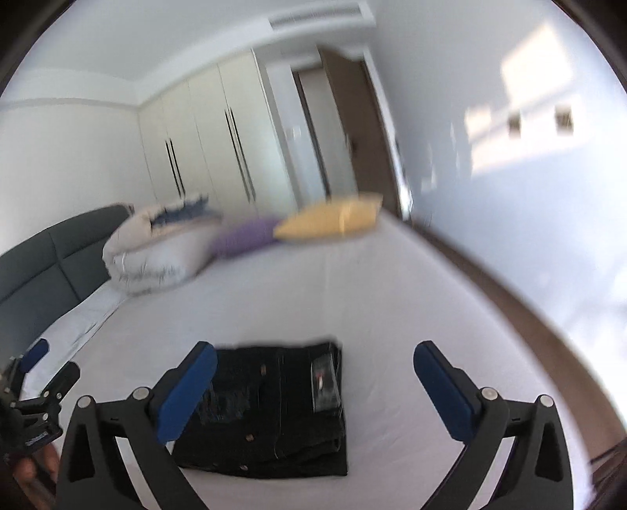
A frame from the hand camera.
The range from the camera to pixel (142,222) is 92.4 cm.
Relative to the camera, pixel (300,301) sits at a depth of 60.0 cm.
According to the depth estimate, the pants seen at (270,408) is 31.3 cm from the camera.
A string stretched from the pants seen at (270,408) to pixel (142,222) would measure 104.9 cm.
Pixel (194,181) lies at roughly 254.6 cm from the camera.
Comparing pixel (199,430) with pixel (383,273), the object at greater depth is pixel (383,273).
